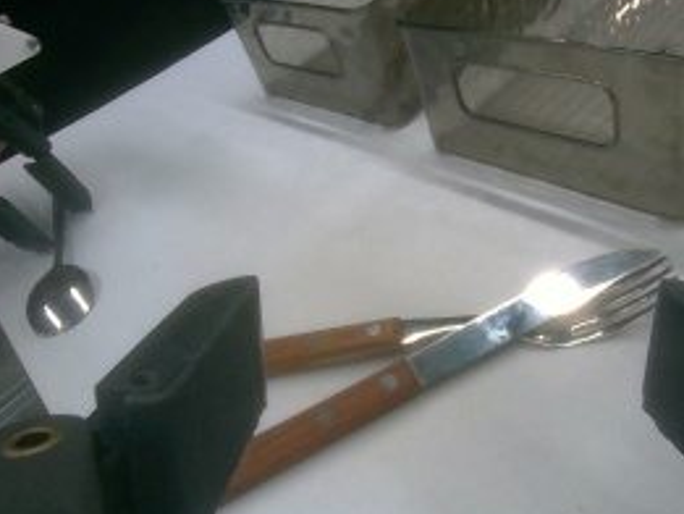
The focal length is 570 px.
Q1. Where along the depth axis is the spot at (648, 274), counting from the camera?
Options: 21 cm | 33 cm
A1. 21 cm

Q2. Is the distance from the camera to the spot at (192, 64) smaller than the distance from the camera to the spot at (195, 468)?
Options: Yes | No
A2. No

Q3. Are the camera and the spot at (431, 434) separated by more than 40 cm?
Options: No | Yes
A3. No

